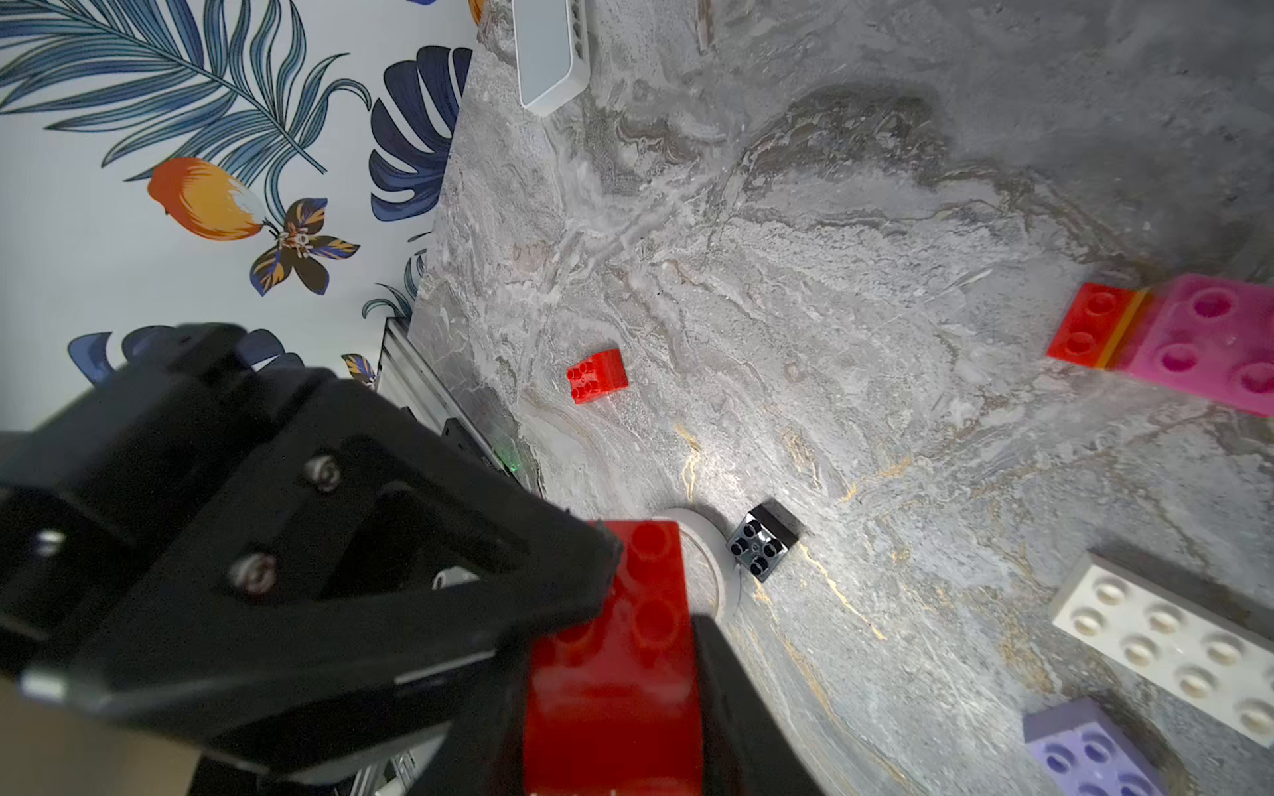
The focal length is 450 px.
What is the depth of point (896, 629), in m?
0.256
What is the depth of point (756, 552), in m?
0.287
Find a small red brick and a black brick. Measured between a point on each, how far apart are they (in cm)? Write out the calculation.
Small red brick: at (596, 375), depth ~ 37.2 cm
Black brick: at (762, 544), depth ~ 28.1 cm
Gap in the image plane ~ 15.0 cm
Depth gap = 37.2 - 28.1 = 9.1 cm
Total distance = sqrt(gap in the image plane**2 + depth gap**2) = sqrt(15.0**2 + 9.1**2) = 17.5 cm
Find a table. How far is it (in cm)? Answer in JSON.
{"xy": [827, 310], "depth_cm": 27.1}
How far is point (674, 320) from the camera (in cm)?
34.0
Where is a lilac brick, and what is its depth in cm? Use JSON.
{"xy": [1089, 755], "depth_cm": 19.3}
